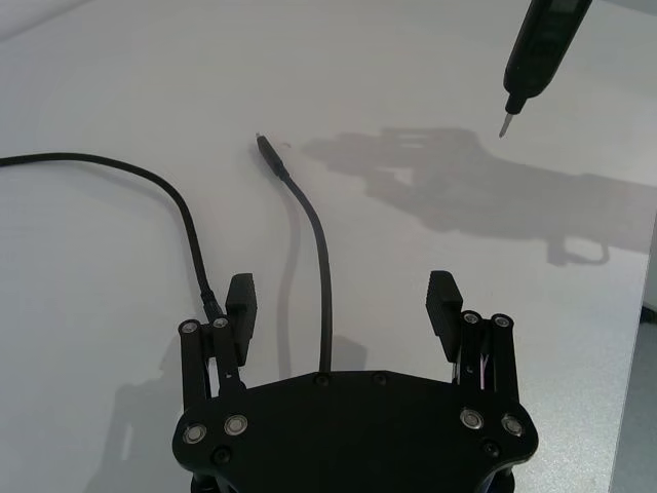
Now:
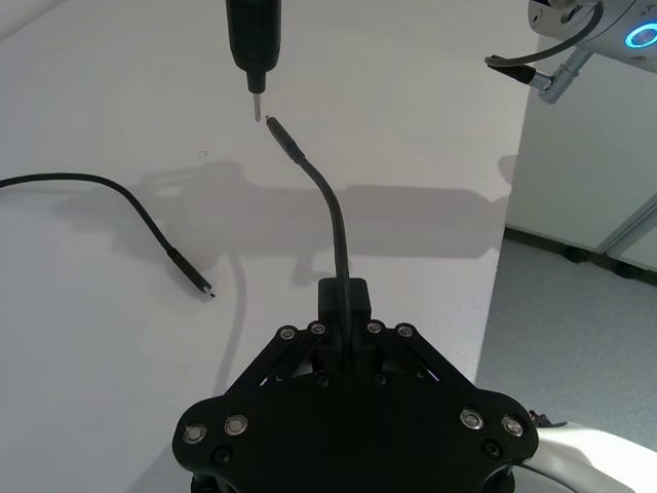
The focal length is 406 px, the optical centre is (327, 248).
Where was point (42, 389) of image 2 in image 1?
[73, 389]
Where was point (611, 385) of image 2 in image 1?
out of view
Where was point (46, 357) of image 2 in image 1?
[83, 350]
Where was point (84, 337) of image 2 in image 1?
[129, 333]
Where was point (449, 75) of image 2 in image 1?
[573, 89]
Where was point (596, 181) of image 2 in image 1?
out of view
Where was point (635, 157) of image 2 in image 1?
out of view
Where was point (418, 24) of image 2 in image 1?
hidden
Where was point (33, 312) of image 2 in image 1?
[76, 294]
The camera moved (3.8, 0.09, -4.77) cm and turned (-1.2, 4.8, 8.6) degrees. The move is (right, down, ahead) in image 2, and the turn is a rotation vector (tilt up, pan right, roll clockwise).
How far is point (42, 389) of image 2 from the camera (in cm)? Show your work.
Match in image 1: (73, 389)
Lens distortion: small
Corrected for the turn = (73, 389) rotated by (1.2, -4.8, -8.6) degrees = (51, 428)
Disparity in y = 428 - 389 = 39 px
Pixels from centre = 428 - 248 = 180 px
Depth = (focal length * move down - pixels from centre * move ahead) / disparity = (406 * 0.09 - 180 * (-4.77)) / 39 = (36.54 - (-858.6)) / 39 = 895.14 / 39 = 23.0 cm
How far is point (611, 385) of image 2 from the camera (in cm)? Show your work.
Match in image 1: out of view, so can't triangulate
Depth ≈ 87.7 cm
